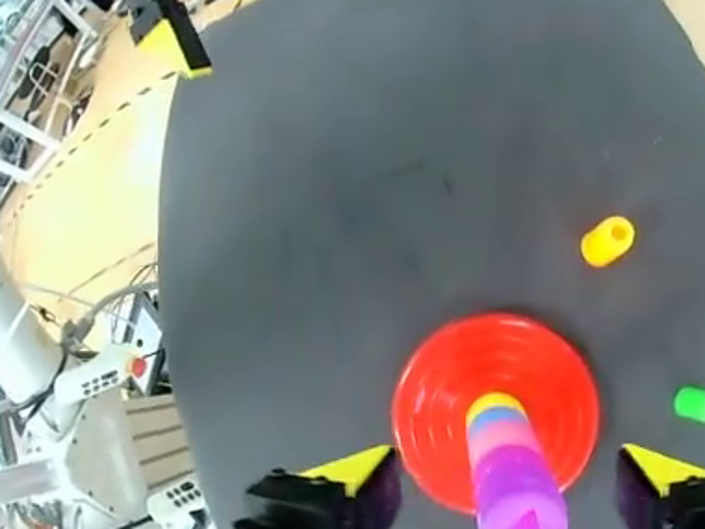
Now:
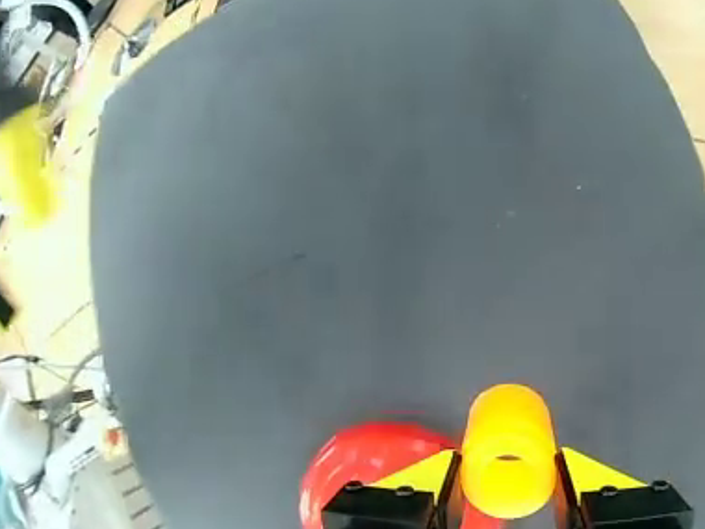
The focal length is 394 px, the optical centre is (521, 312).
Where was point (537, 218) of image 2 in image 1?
[630, 155]
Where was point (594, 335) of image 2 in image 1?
[674, 249]
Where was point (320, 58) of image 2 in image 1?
[445, 16]
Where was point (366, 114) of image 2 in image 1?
[491, 62]
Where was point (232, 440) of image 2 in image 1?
[311, 338]
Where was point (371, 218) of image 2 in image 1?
[496, 138]
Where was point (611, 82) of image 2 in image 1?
[678, 71]
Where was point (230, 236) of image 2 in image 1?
[349, 141]
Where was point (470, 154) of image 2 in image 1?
[578, 104]
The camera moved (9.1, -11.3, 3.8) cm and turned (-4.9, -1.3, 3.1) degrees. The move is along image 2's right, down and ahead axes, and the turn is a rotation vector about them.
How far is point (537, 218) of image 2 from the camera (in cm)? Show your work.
In image 1: (630, 155)
Lens distortion: too large to triangulate
Depth ≈ 29.1 cm
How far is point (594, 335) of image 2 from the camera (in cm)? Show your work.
In image 1: (674, 249)
Lens distortion: too large to triangulate
Depth ≈ 29.8 cm
